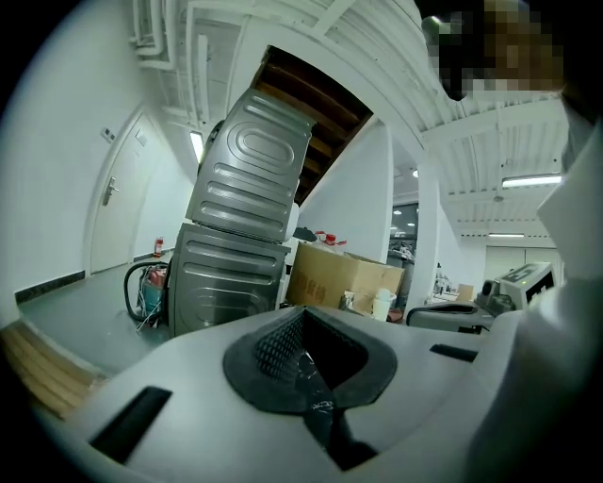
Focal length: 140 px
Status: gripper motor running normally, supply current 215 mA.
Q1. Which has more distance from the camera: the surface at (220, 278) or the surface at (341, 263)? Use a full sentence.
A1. For the surface at (341, 263) versus the surface at (220, 278), the deeper object is the surface at (341, 263).

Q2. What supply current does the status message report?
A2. 215 mA

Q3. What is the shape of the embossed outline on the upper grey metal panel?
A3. A rounded oval

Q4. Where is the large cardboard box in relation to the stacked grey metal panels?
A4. To the right of them

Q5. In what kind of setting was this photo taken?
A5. The photo was taken indoors, in a white-walled utility or workshop area.

